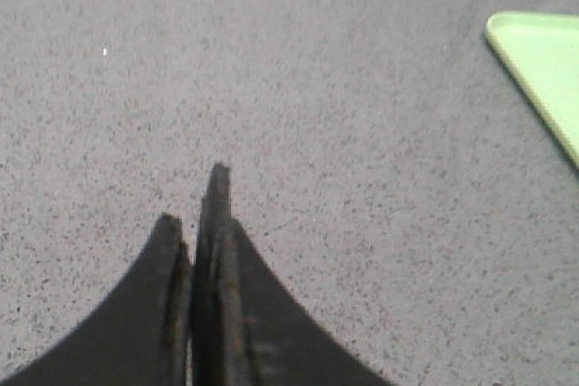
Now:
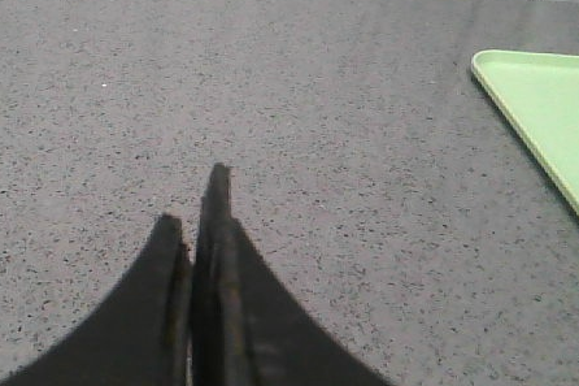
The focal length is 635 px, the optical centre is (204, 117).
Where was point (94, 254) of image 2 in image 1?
[94, 230]
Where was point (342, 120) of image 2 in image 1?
[350, 88]
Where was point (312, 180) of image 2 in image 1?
[319, 151]
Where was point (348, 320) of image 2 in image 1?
[355, 299]
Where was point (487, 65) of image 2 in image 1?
[502, 29]
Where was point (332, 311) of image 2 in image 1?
[339, 290]
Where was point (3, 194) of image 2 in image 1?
[0, 167]
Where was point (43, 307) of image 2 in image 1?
[42, 286]
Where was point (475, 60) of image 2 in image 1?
[490, 23]
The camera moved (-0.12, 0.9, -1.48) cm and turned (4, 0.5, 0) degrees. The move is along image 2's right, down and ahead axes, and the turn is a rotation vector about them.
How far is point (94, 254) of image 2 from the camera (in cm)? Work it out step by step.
Same point in image 1: (94, 230)
Lens distortion: small
Corrected for the turn = (94, 230) rotated by (-4, -0.5, 0) degrees = (87, 277)
Shift in y = 277 - 254 = 23 px
Pixels from centre = 277 - 117 = 160 px
Depth = (focal length * move down - pixels from centre * move ahead) / shift = (635 * 0.9 - 160 * (-1.48)) / 23 = (571.5 - (-236.8)) / 23 = 808.3 / 23 = 35.1 cm
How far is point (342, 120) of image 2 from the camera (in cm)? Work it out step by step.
Same point in image 1: (350, 88)
Lens distortion: small
Corrected for the turn = (350, 88) rotated by (-4, -0.5, 0) degrees = (344, 132)
Shift in y = 132 - 120 = 12 px
Pixels from centre = 132 - 117 = 15 px
Depth = (focal length * move down - pixels from centre * move ahead) / shift = (635 * 0.9 - 15 * (-1.48)) / 12 = (571.5 - (-22.2)) / 12 = 593.7 / 12 = 49.5 cm
